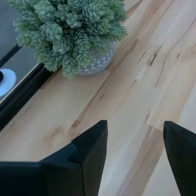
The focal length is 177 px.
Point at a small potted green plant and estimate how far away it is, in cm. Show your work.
Position in the image: (71, 29)
Edges: (16, 39), (121, 39)
Size in the image = 121 − 16 = 105 px
Real size ≈ 13.8 cm
Distance = focal length × real size ÷ size in the image = 177 × 13.8 ÷ 105 = 23.3 cm
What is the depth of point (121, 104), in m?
0.28
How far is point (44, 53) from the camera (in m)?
0.24
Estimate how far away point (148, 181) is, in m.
0.22
